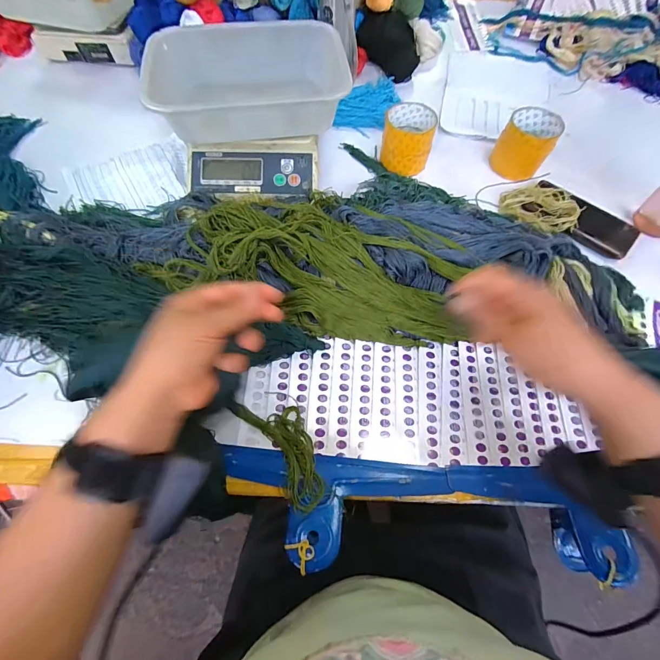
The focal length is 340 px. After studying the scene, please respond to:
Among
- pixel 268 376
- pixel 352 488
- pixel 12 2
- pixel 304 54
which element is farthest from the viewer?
pixel 12 2

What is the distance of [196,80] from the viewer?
1.765 ft

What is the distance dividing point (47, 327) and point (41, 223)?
0.145 m

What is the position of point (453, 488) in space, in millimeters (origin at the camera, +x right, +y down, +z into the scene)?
(133, 171, 365)

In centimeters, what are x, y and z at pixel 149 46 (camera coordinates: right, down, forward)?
(-26.3, -41.4, 49.6)

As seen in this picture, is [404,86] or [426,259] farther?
[404,86]

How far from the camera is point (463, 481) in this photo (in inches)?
14.50

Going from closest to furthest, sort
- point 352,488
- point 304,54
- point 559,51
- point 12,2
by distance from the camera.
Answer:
point 352,488 < point 304,54 < point 12,2 < point 559,51

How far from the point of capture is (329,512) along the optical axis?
1.140 ft

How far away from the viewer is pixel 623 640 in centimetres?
80.0

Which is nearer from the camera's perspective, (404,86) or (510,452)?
(510,452)

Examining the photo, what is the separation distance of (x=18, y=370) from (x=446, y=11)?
1.155m

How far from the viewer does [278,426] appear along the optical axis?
0.387 meters

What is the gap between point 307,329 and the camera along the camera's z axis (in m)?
0.430

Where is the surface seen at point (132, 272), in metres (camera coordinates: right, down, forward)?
(-0.253, -0.073, 0.435)

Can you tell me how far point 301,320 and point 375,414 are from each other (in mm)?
146

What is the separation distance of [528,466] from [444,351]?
0.155 metres

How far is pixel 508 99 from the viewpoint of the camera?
0.683 metres

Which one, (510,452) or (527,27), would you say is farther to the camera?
(527,27)

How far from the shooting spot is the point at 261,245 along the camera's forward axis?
410mm

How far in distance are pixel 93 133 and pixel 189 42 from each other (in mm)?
266

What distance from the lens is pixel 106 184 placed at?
555 millimetres

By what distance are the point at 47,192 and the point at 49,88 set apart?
0.306 m
